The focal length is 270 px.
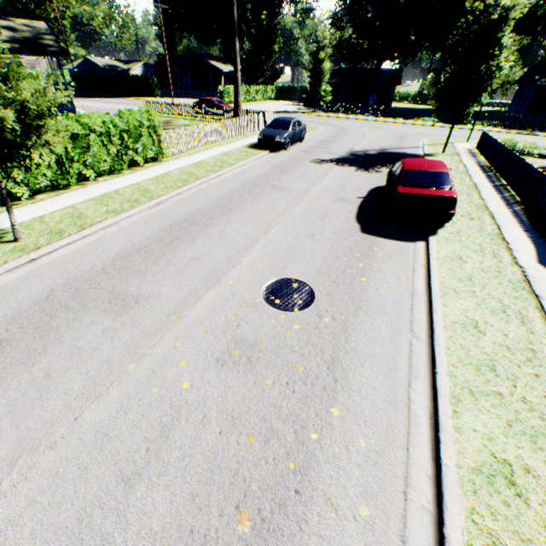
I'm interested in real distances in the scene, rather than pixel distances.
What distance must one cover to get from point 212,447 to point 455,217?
1017cm

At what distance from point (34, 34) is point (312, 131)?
2307cm

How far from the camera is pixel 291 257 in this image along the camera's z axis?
23.2 ft

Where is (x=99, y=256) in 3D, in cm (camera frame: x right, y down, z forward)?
(-431, -41, 679)

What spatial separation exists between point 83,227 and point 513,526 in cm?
1008

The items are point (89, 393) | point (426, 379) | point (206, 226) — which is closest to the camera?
point (89, 393)

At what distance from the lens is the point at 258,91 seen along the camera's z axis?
49.6m

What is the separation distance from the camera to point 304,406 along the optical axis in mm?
3871

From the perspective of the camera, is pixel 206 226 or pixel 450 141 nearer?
pixel 206 226

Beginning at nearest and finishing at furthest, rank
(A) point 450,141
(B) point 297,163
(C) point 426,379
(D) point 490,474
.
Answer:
1. (D) point 490,474
2. (C) point 426,379
3. (B) point 297,163
4. (A) point 450,141

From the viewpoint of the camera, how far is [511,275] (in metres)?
6.59

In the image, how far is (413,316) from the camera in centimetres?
549

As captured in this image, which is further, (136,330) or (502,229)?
(502,229)

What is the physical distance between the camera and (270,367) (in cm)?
437

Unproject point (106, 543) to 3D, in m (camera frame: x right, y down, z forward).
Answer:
(-1.63, 2.65, 2.67)

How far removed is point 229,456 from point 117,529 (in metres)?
1.23

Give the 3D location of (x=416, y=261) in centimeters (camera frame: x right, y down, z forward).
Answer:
(378, -30, 719)

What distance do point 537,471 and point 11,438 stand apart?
639 centimetres

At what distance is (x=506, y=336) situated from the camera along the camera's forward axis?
4973 millimetres

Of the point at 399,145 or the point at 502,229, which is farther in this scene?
the point at 399,145

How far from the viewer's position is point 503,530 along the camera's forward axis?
2.79m

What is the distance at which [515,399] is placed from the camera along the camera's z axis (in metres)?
3.97

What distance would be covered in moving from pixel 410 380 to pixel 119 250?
7099mm
